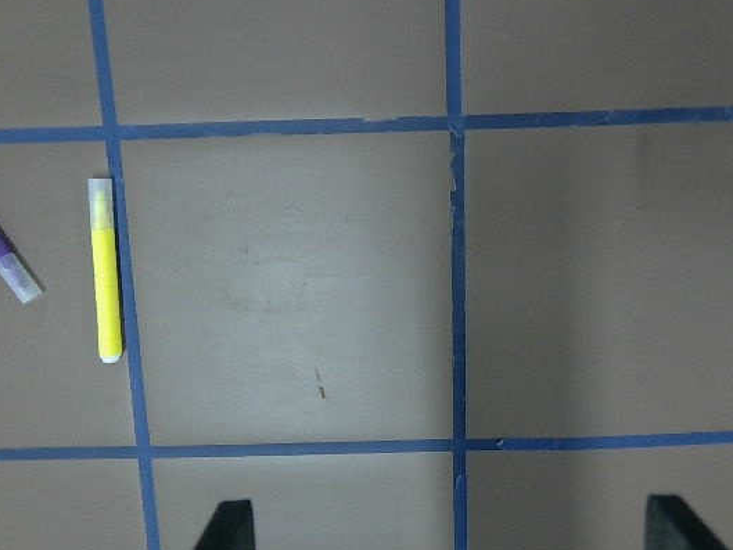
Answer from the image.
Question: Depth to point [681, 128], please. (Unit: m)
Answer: Approximately 0.437 m.

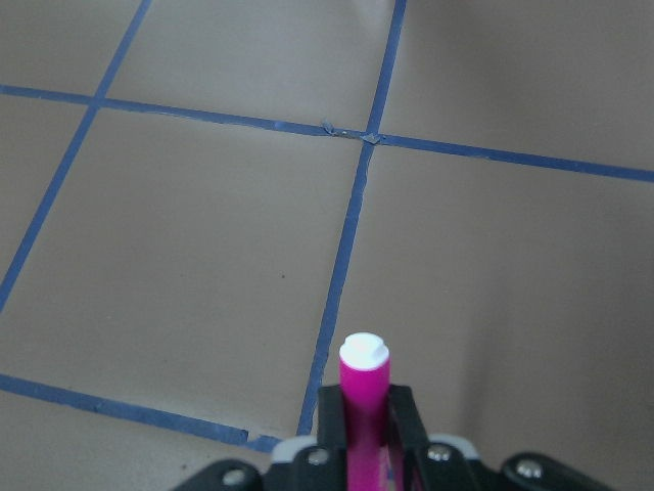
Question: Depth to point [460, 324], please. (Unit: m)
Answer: Approximately 0.323 m.

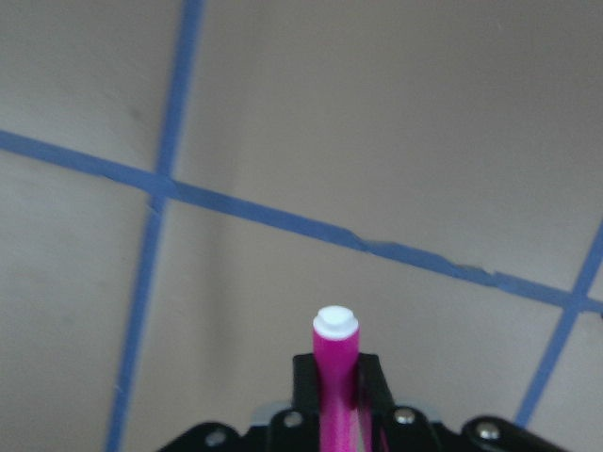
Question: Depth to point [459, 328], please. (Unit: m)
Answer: Approximately 0.252 m.

